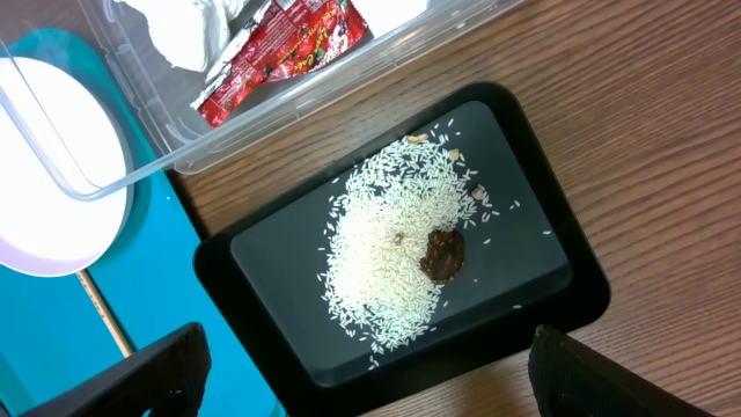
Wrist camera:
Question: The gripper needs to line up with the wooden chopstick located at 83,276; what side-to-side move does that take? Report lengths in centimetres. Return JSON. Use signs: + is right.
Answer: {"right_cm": -28}

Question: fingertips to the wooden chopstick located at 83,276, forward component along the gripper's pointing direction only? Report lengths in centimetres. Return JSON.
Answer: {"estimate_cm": 23}

